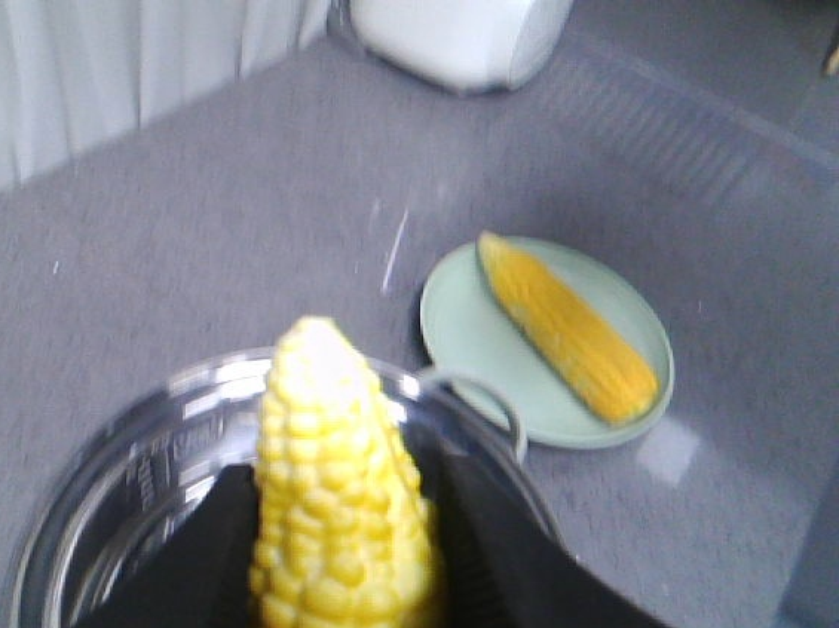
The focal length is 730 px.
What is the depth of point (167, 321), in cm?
54.2
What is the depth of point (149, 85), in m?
0.656
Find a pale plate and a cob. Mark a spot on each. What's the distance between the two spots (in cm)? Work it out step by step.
Pale plate: pixel (471, 337), depth ≈ 57.2 cm
Cob: pixel (582, 348), depth ≈ 53.5 cm
Gap in the image plane ≈ 7.4 cm
Depth gap = 57.2 - 53.5 = 3.7 cm
Distance = √(gap in the image plane² + depth gap²) = √(7.4² + 3.7²) = 8.3 cm
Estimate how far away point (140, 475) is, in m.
0.347
